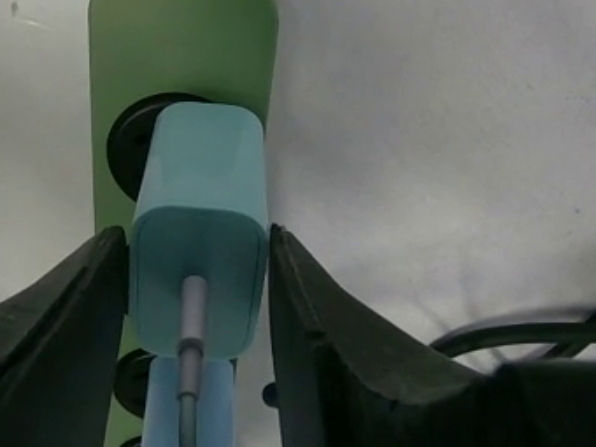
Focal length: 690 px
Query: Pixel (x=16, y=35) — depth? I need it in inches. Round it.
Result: Close to 7 inches.
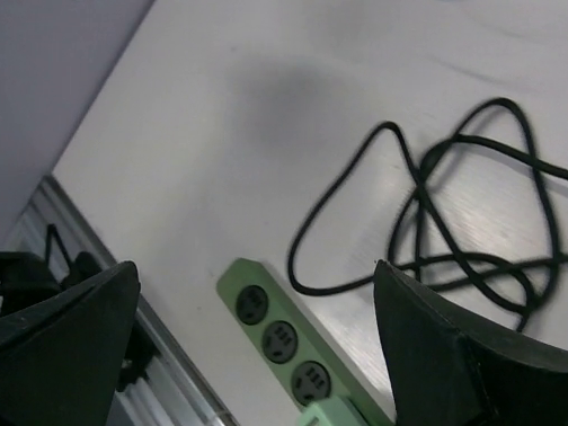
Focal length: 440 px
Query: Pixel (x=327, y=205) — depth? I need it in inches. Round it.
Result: Close to 17 inches.
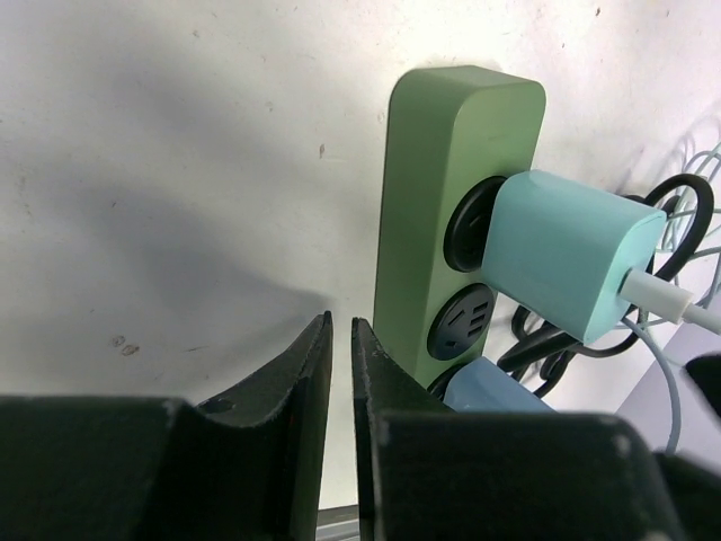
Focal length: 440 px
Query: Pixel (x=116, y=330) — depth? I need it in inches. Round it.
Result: Close to 5 inches.
